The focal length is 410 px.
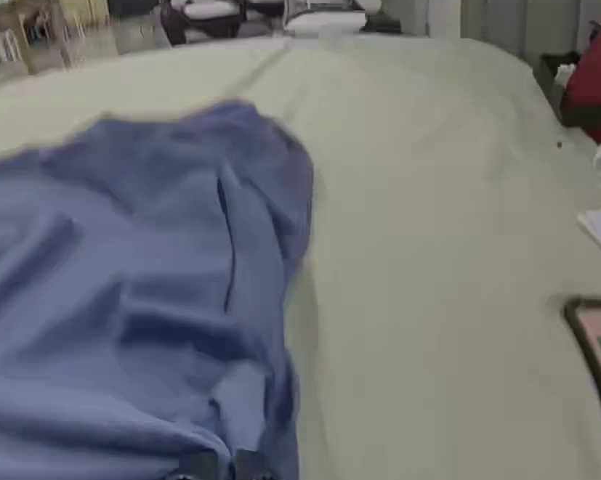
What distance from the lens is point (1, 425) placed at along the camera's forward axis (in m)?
0.14

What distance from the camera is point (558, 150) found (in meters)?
0.41

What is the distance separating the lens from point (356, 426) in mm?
172

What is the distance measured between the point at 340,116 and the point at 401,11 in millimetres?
3357

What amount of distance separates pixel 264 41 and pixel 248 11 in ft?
12.65

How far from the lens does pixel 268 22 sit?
13.797 ft

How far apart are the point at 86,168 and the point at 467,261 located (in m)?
0.31

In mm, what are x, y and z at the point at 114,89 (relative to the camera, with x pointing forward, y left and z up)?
(659, 321, 279)

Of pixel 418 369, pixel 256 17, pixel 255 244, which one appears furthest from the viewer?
pixel 256 17

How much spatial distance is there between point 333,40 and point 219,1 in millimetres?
3031

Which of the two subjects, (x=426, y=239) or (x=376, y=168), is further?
(x=376, y=168)

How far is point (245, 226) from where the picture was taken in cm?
24.8

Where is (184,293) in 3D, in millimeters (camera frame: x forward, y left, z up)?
(209, 61, -28)

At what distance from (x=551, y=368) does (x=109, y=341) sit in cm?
23.5

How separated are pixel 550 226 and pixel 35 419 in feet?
1.17

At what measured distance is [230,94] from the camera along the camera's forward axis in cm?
56.3

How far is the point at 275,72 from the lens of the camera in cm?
65.9

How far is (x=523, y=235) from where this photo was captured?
11.29 inches

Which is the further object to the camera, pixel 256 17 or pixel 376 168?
pixel 256 17

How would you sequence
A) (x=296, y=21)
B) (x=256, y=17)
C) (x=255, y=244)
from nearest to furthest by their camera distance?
(x=255, y=244), (x=296, y=21), (x=256, y=17)

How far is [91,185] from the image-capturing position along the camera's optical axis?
12.61 inches

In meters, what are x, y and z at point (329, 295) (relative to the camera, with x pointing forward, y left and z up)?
(0.239, -0.017, -0.032)

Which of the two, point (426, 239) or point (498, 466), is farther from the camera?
point (426, 239)
